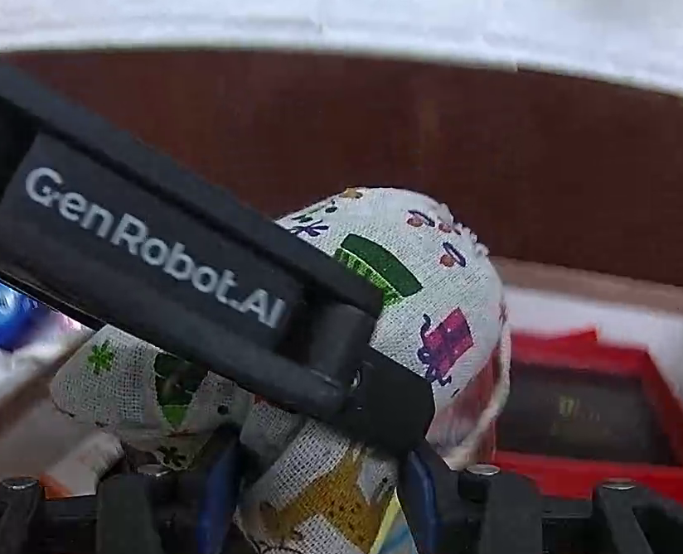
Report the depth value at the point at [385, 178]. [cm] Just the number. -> 37.1
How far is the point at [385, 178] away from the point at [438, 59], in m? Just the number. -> 0.079
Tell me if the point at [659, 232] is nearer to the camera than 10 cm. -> no
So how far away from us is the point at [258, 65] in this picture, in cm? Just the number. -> 37.2
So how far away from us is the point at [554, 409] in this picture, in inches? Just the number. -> 11.5
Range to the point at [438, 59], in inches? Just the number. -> 13.4
